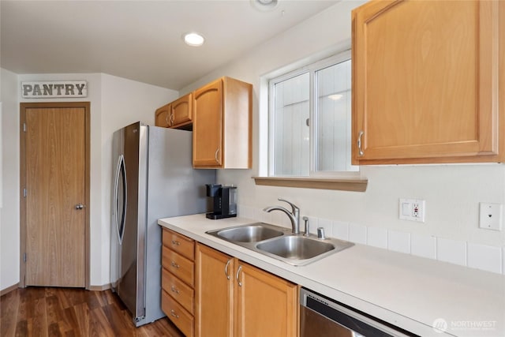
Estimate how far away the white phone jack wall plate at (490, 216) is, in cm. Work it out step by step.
Edge pixels: (491, 203), (491, 230)
Real size ≈ 11.2 cm
Apparent size = 230 − 203 = 27 px
Focal length ≈ 250 px
Distance = focal length × real size ÷ apparent size = 250 × 11.2 ÷ 27 = 103.7 cm
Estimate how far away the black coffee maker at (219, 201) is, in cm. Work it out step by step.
Edge pixels: (221, 184), (221, 218)
Real size ≈ 29.7 cm
Apparent size = 218 − 184 = 34 px
Distance = focal length × real size ÷ apparent size = 250 × 29.7 ÷ 34 = 218.4 cm
